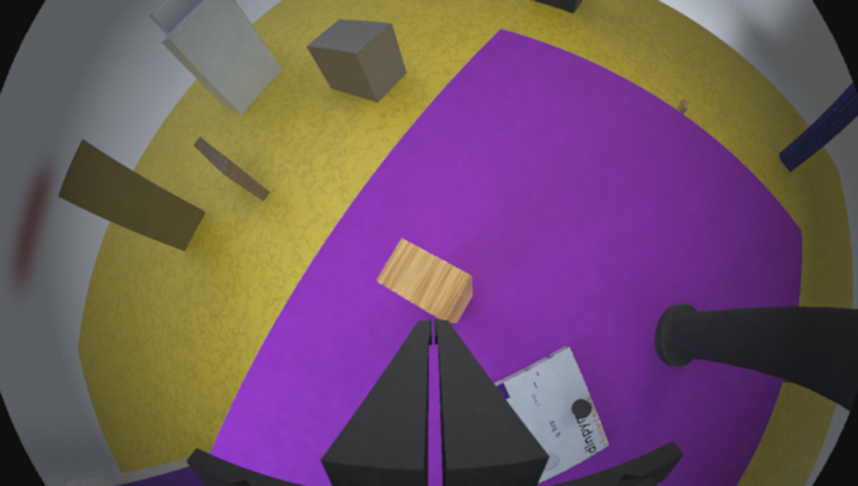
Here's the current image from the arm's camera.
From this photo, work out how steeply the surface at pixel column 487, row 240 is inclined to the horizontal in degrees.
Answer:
0°
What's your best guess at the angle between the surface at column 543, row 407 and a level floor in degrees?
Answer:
0°
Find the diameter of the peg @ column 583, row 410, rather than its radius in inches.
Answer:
0.9 in
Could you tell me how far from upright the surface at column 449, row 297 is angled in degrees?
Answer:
90°
